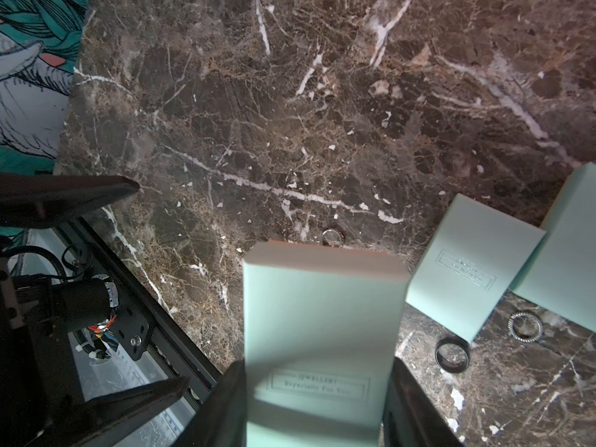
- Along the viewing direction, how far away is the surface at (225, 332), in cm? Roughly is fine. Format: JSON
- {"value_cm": 30}
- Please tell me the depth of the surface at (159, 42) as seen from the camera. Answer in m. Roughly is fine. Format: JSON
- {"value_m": 0.34}
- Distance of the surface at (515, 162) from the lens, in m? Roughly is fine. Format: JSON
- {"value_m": 0.17}
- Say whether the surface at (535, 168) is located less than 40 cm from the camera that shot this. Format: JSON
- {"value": true}
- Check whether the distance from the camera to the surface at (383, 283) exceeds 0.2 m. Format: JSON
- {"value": false}
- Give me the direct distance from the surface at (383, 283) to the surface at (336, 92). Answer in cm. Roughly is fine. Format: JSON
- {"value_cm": 20}
